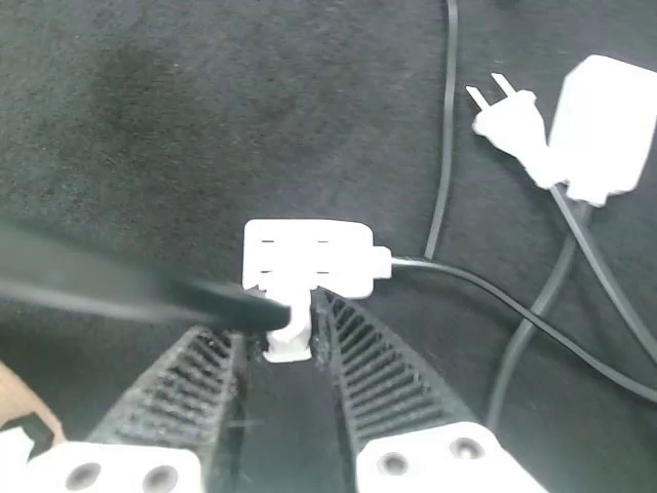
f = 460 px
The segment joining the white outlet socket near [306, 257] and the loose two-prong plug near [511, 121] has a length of 10 cm.
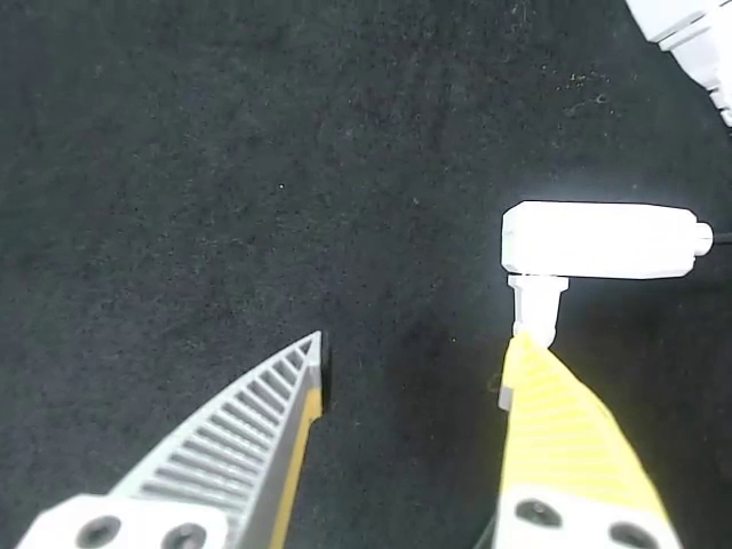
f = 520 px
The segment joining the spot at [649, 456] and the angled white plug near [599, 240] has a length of 7 cm.
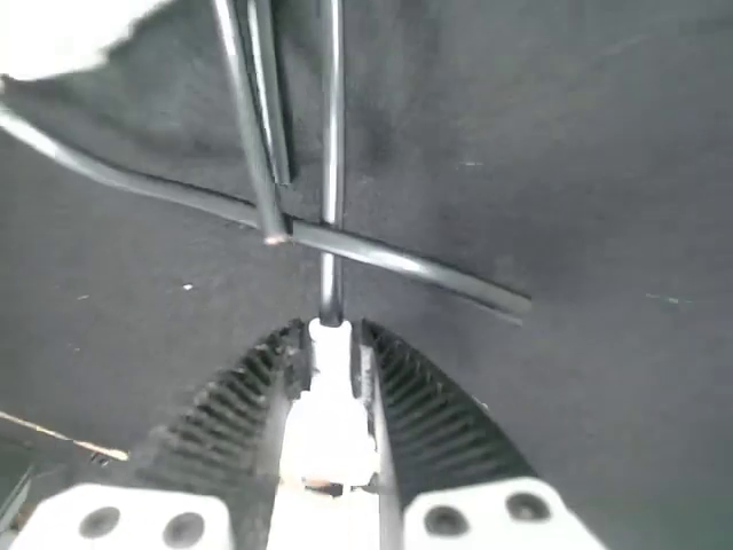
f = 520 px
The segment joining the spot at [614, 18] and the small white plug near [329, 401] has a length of 11 cm.
